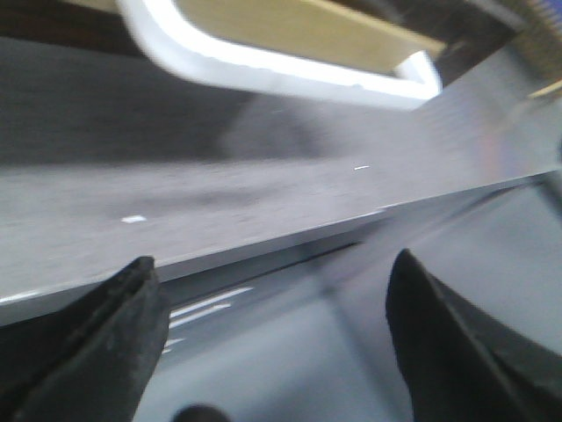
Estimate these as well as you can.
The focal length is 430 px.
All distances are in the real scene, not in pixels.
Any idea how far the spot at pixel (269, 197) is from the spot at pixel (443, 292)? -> 24.4 cm.
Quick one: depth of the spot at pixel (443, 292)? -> 9.0 cm.
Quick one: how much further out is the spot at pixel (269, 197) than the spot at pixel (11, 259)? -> 12.6 cm.
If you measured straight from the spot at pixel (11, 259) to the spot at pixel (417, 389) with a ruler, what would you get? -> 19.1 cm.
